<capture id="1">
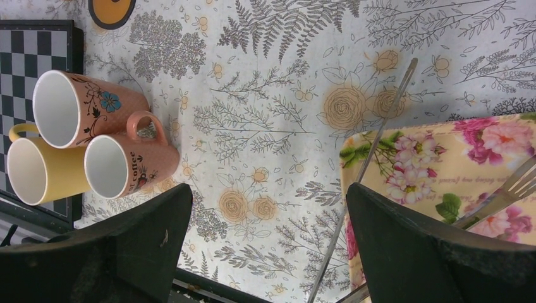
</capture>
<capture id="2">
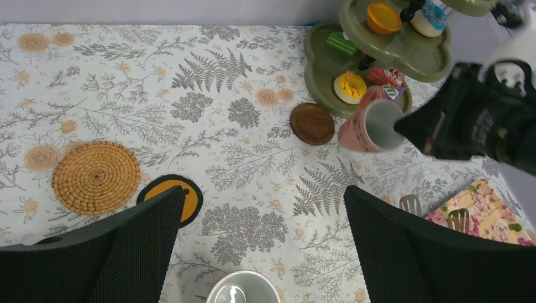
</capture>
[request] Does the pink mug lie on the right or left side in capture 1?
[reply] left
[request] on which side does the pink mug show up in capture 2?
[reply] right
